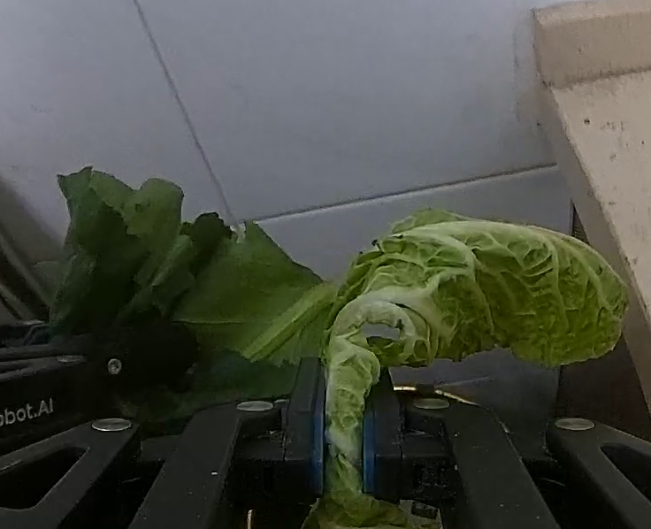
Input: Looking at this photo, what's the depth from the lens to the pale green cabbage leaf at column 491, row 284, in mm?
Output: 145
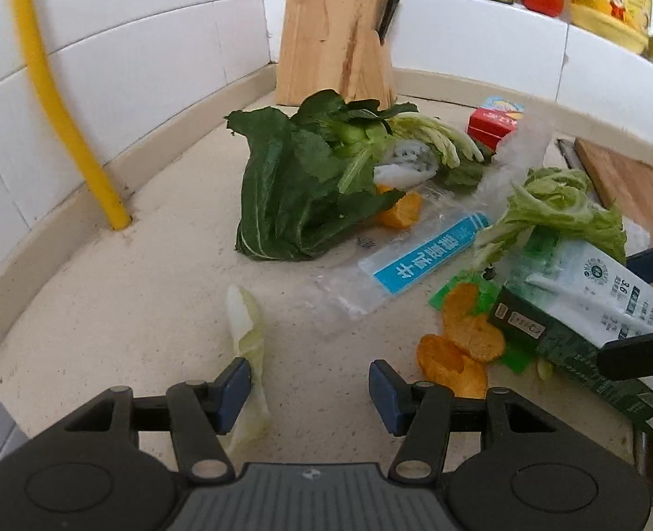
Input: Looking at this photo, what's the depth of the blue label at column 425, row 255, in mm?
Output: 218
